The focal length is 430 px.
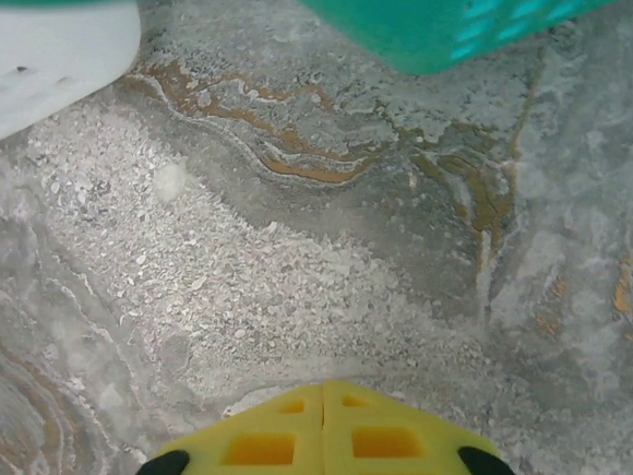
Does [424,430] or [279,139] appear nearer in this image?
[424,430]

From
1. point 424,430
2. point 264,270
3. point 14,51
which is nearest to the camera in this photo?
point 424,430

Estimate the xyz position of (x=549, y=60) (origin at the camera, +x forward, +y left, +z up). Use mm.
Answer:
(107, -59, 45)

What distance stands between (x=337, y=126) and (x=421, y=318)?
0.191 ft

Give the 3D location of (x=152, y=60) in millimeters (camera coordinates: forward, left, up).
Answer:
(143, 55, 60)

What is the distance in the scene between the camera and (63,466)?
141mm

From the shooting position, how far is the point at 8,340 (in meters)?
0.15

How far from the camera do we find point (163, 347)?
0.438ft

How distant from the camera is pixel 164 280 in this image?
135 mm

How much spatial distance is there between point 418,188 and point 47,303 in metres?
0.13

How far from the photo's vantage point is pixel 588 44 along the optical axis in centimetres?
10.5

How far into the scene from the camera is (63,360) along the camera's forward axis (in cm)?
14.5

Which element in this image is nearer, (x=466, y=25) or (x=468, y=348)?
(x=466, y=25)

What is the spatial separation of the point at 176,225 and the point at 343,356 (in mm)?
66

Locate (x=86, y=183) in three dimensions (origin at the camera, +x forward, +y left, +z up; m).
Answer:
(0.147, 0.080, 0.019)

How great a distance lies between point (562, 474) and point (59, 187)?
17.5 centimetres

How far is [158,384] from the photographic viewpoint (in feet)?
0.44

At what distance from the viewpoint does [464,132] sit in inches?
4.41

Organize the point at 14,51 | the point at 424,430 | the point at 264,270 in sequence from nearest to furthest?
the point at 424,430 → the point at 14,51 → the point at 264,270

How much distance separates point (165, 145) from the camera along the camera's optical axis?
0.14 m

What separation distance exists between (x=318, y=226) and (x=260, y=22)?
0.07m

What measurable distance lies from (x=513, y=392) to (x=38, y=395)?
0.15m

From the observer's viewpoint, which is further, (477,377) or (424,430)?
(477,377)
